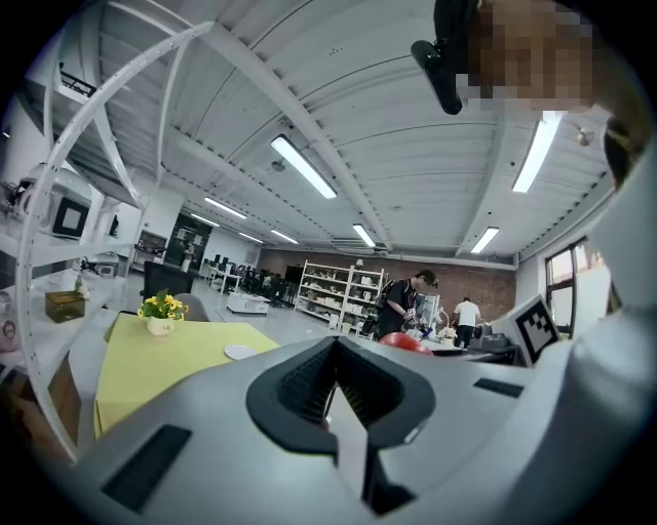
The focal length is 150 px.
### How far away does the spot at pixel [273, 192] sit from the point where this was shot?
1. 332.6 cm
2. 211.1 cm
1.

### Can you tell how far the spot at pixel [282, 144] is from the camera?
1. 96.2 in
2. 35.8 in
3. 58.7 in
3.

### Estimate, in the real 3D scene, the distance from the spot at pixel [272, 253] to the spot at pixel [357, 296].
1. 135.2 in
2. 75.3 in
1.

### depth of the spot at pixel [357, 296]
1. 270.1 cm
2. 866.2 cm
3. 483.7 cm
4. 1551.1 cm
3.

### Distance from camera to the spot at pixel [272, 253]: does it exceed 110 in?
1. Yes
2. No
1.

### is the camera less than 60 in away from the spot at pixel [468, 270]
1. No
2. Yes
1.

